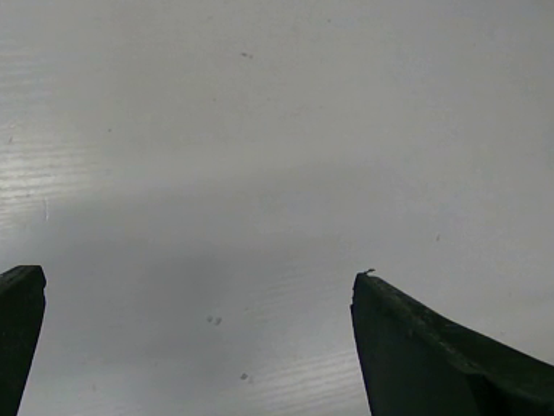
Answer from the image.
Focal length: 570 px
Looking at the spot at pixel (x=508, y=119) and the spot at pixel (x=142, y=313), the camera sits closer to the spot at pixel (x=142, y=313).
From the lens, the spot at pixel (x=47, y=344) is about 30.2 cm away.
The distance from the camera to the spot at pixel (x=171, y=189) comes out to 32.9 cm.
